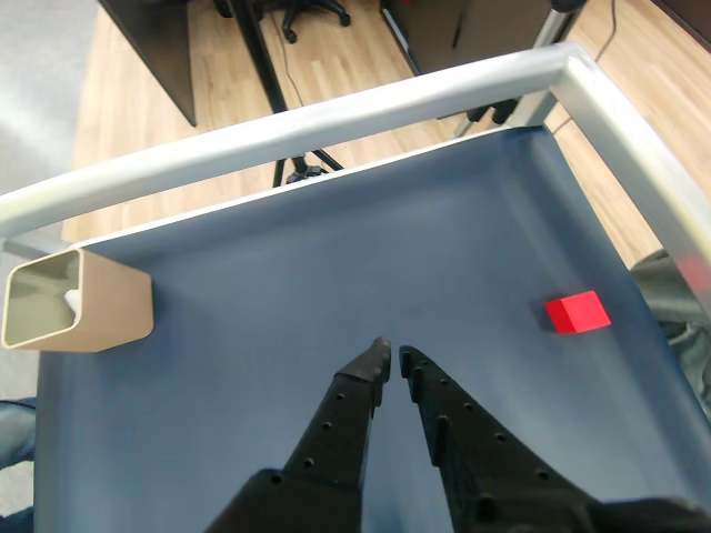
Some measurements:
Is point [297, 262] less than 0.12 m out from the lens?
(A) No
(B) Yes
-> (A)
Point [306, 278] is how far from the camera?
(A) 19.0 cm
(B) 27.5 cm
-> (B)
